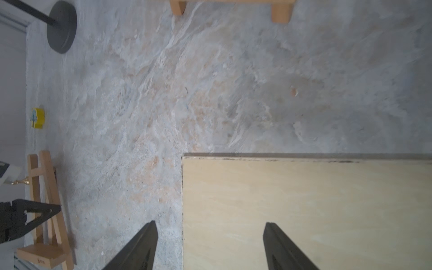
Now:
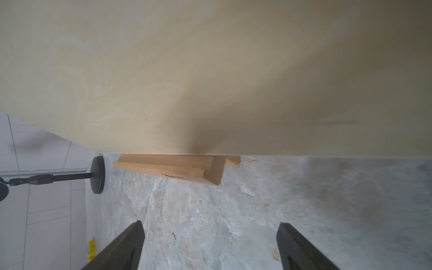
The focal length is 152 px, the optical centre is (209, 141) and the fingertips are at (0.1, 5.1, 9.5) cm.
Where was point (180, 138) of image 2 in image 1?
out of view
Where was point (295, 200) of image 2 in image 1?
[326, 52]
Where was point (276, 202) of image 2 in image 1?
[309, 54]
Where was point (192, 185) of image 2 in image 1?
[226, 42]
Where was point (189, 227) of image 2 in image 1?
[209, 80]
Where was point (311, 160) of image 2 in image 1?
[352, 23]
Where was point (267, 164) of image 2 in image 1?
[314, 24]
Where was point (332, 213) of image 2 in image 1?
[349, 61]
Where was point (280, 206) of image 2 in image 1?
[311, 58]
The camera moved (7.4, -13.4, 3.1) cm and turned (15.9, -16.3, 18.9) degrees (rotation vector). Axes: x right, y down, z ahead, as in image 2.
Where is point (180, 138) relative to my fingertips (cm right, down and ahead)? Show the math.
Same point in image 1: out of view, so can't triangulate
Depth by eye ≈ 10.2 cm
Right of the camera = (x - centre x) * depth / focal length = (180 - 209) * 10.2 / 152 = -1.9 cm
Down from the camera = (y - centre y) * depth / focal length = (138 - 141) * 10.2 / 152 = -0.2 cm
Offset = (right, down, depth) - fingertips = (-1.9, -0.2, 10.2) - (0.1, 5.1, 9.5) = (-2.0, -5.3, 0.7) cm
Between the fingers? no
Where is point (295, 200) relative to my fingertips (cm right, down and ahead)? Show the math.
Same point in image 1: (326, 52)
Lens distortion: small
Corrected for the turn = (326, 52) rotated by (-15.9, 16.3, -18.9) degrees = (348, 45)
Parallax in y = 45 - 200 = -155 px
Pixels from centre = 45 - 141 = -96 px
Depth = (focal length * move down - pixels from centre * move ahead) / parallax = (152 * (-13.4) - (-96) * 3.1) / (-155) = (-2036.8 - (-297.6)) / (-155) = -1739.2 / (-155) = 11.2 cm
Right of the camera ≈ 6.3 cm
Down from the camera ≈ 4.0 cm
Offset = (right, down, depth) - fingertips = (6.3, 4.0, 11.2) - (0.1, 5.1, 9.5) = (6.2, -1.1, 1.7) cm
Between the fingers? no
